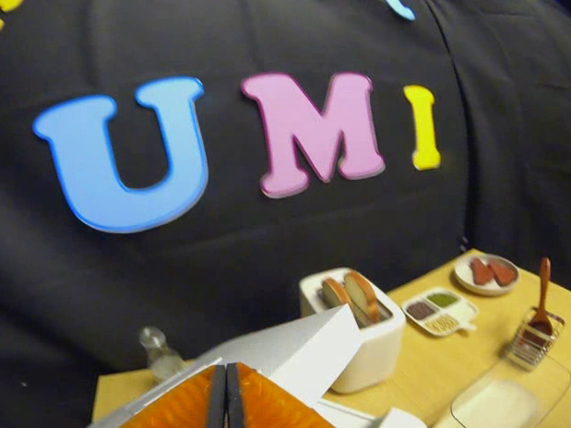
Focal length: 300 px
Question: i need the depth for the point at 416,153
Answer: 78.4 cm

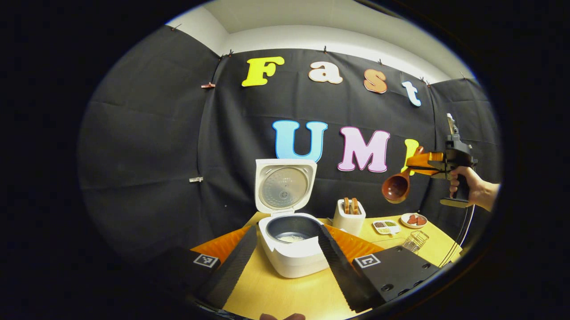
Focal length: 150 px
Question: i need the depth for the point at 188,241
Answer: 65.4 cm

